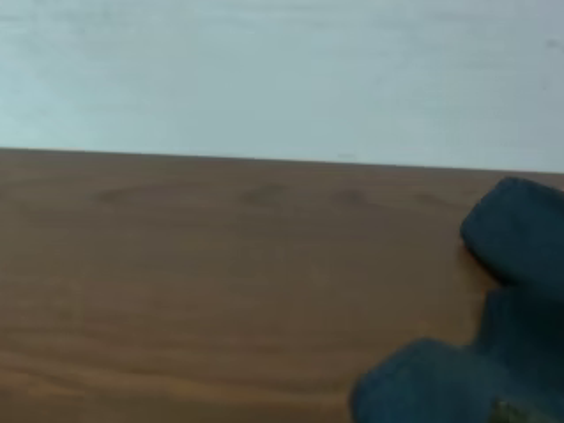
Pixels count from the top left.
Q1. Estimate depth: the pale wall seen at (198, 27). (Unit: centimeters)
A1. 55 cm

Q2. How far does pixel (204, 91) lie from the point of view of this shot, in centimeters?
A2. 58 cm

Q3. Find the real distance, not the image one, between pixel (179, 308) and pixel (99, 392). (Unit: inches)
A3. 3 in

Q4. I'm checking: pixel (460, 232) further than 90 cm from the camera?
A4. no

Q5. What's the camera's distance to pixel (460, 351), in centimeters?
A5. 33 cm

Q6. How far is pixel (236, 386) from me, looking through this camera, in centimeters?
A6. 33 cm

